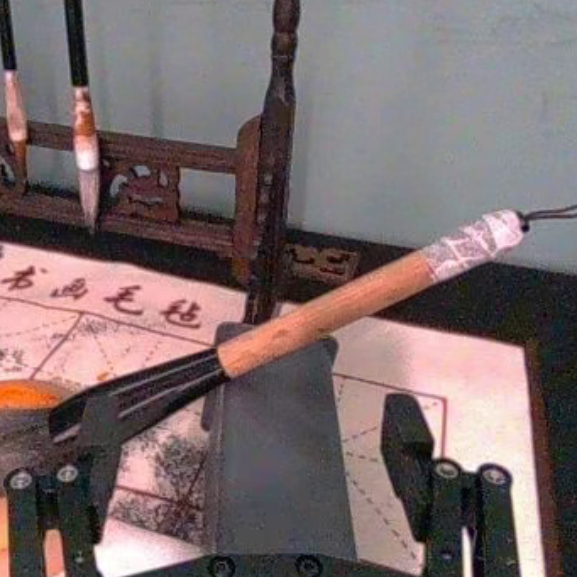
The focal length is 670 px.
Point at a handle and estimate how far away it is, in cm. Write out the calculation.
Location: (493, 234)
Opposite edges: (222, 367), (520, 222)
Span in pixels = sqrt((520 - 222)^2 + (367 - 222)^2) = 331 px
Real span ≈ 11.6 cm
Distance from the camera = focal length * real span / span in pixels = 670 * 11.6 / 331 = 23.5 cm
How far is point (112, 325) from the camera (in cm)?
37.8
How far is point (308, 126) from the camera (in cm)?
45.2
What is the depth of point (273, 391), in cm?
24.8
